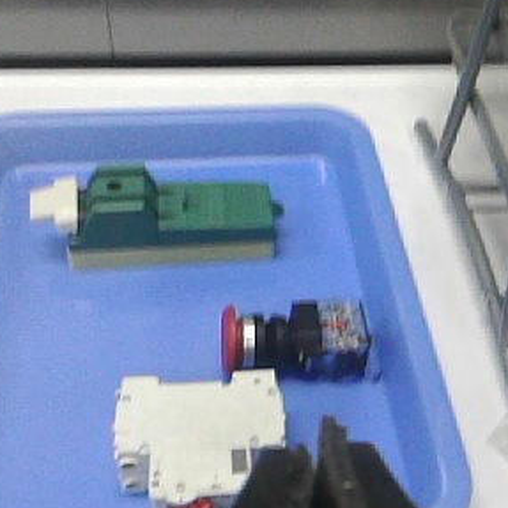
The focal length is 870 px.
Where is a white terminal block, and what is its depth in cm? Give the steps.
Location: (55, 200)
Endpoints: (30, 205), (76, 205)
Apparent span = 76 - 30 = 46 px
Physical span ≈ 2.7 cm
Distance = focal length · physical span / apparent span = 870 · 2.7 / 46 = 51.1 cm
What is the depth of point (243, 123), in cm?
57.6
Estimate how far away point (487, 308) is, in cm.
48.9
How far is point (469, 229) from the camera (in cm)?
52.1
